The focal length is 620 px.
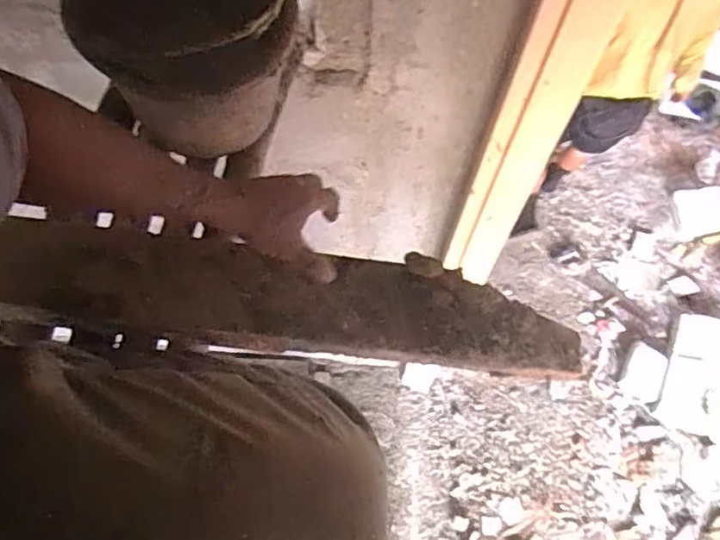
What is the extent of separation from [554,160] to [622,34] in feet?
2.50

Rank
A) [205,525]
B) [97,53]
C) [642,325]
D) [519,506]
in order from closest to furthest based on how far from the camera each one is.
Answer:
[205,525], [97,53], [519,506], [642,325]

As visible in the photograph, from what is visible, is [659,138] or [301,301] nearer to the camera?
[301,301]

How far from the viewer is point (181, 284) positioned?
70.9 centimetres

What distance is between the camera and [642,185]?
259.6 centimetres

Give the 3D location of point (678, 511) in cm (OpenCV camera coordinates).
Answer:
(109.3, 82.8, 211.4)

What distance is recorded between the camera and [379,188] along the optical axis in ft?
4.23

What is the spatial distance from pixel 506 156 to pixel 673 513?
5.469 ft

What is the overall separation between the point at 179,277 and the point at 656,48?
1.62 metres

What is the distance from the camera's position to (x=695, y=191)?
8.289ft

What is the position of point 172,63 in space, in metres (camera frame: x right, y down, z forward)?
(-0.204, -0.225, 0.678)

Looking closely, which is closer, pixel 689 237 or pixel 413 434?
pixel 413 434

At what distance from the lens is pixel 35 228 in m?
0.72

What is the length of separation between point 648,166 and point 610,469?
128.1cm

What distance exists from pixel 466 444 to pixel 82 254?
1.77 m

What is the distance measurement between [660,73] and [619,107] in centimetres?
15.9

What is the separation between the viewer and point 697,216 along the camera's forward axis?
8.171 ft

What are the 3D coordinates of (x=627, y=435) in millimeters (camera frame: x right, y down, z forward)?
(967, 597, 2229)

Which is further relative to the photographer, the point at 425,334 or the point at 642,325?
the point at 642,325

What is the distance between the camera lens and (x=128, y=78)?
0.70 m

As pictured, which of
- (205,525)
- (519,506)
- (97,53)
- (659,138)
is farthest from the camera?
(659,138)

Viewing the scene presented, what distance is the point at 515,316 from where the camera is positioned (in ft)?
2.27

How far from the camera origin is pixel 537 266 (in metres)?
2.45
